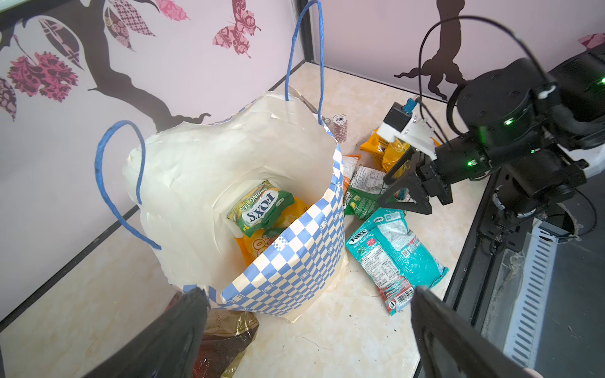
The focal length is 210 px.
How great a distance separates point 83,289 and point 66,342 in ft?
0.31

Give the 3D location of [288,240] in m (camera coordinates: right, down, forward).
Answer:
(-0.016, 0.056, 0.213)

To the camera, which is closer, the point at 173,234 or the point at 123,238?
the point at 173,234

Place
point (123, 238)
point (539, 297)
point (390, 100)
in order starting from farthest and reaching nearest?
point (390, 100) → point (123, 238) → point (539, 297)

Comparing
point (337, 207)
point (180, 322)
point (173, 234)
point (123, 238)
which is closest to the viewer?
point (180, 322)

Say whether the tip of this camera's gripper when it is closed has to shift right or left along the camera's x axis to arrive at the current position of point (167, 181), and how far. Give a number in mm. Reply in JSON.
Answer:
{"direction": "left", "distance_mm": 209}

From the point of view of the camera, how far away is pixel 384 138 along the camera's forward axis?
325 mm

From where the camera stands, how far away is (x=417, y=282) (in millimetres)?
384

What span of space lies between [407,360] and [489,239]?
0.27 metres

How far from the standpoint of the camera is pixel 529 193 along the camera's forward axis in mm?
363

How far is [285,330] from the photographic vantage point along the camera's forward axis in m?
0.39

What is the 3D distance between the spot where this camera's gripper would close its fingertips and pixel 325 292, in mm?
360

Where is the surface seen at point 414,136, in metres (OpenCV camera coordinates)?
(0.163, -0.062, 0.313)

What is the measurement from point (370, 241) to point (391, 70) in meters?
0.61

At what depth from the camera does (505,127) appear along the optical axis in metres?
0.23

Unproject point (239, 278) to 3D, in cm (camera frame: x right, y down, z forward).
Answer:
(-5.9, 8.3, 19.1)

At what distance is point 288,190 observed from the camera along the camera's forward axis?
1.647 feet

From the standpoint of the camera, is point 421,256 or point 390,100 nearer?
point 421,256

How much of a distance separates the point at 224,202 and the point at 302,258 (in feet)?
1.01

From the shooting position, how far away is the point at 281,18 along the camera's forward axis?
76.9 cm

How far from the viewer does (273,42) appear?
78.6 cm

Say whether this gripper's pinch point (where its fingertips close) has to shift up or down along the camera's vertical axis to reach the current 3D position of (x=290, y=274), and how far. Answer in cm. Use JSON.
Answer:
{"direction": "down", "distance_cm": 4.3}

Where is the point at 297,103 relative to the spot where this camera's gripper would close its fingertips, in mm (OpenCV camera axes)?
(-11, -159, 220)

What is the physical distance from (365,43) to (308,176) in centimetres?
58.1

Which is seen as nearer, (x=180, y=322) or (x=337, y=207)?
(x=180, y=322)

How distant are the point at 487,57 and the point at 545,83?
1.657 feet

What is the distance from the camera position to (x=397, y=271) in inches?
15.37
